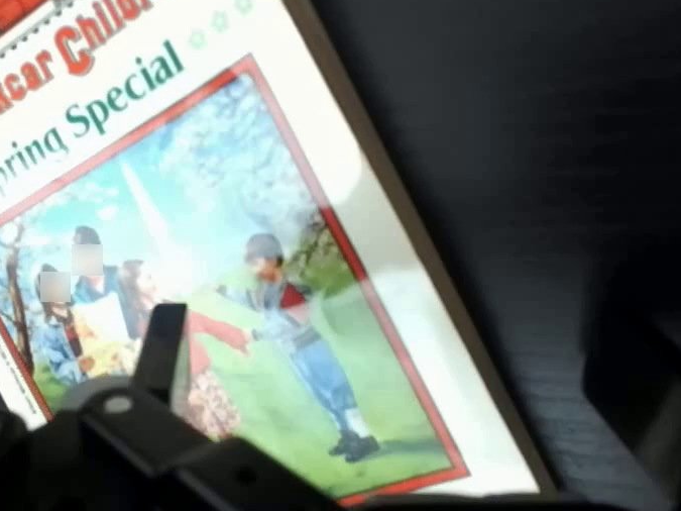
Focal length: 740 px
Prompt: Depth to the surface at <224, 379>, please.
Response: 7.5 inches.

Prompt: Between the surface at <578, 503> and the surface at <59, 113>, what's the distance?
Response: ~5.8 inches

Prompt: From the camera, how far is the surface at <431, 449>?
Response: I'd say 7.1 inches.

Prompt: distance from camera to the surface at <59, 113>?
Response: The depth is 7.2 inches.

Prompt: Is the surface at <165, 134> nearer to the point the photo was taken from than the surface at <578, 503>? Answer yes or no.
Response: No

